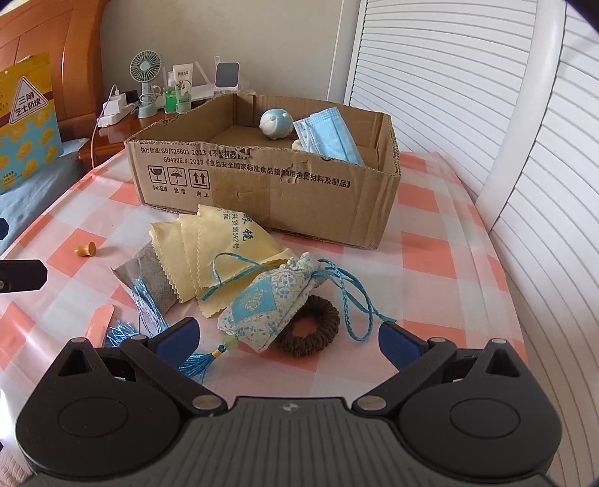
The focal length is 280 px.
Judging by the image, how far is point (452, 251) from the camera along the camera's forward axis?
25.2cm

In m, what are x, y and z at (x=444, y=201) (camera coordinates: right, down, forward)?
(0.200, -0.072, 0.324)

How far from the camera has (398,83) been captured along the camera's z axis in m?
0.57

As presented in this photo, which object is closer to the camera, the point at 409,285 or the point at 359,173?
the point at 359,173

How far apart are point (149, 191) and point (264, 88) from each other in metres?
0.81

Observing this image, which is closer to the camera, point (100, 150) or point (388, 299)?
point (388, 299)

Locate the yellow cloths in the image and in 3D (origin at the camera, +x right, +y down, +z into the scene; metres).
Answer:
(228, 247), at (-0.047, -0.007, 0.205)

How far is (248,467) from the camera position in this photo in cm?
4.1

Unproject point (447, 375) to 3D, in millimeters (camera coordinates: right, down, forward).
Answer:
(57, 43, 84)

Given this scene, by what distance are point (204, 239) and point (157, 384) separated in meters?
0.15

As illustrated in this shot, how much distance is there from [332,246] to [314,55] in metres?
0.88

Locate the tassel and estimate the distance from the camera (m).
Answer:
(198, 362), 0.150 m

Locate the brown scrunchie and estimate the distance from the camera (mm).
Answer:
(315,332), 178 mm

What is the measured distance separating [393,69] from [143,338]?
0.77m

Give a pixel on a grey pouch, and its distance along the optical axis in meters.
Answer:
[150,274], 0.186 meters

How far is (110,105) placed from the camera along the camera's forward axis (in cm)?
59.2

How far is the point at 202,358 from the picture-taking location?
0.15 meters

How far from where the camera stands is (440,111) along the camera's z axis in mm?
442

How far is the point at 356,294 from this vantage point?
20.8 centimetres

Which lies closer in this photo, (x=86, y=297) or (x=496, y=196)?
(x=86, y=297)

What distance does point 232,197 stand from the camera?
0.23 m
